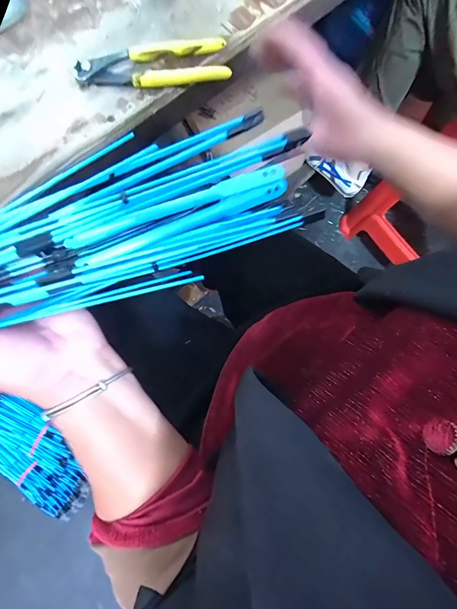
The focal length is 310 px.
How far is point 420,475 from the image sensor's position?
12.9 cm

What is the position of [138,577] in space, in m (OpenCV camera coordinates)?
(-0.061, 0.185, 0.209)

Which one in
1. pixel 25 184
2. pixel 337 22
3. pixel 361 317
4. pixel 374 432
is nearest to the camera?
pixel 374 432

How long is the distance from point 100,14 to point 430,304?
0.48 m

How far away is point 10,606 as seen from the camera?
0.90 metres

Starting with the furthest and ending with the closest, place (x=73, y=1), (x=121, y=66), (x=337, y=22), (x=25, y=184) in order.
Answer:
(x=337, y=22)
(x=73, y=1)
(x=121, y=66)
(x=25, y=184)

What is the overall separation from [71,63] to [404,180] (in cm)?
37.7

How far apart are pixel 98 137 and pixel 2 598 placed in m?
1.27

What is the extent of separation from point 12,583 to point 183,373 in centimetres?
107.0

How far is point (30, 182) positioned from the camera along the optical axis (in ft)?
1.02

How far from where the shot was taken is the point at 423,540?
0.372ft

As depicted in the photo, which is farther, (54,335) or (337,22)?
(337,22)

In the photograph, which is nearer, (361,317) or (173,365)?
(361,317)

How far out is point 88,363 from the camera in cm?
20.6

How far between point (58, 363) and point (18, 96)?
0.32m

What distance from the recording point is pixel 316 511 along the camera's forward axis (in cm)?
12.6

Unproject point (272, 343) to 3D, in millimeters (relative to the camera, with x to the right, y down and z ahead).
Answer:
(43, 38, 303)

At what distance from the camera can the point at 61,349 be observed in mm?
196

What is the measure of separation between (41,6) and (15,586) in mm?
1361

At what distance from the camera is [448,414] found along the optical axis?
0.14m

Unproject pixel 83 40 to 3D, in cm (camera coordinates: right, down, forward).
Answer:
(-16.8, -30.6, 35.8)

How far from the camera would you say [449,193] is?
273mm
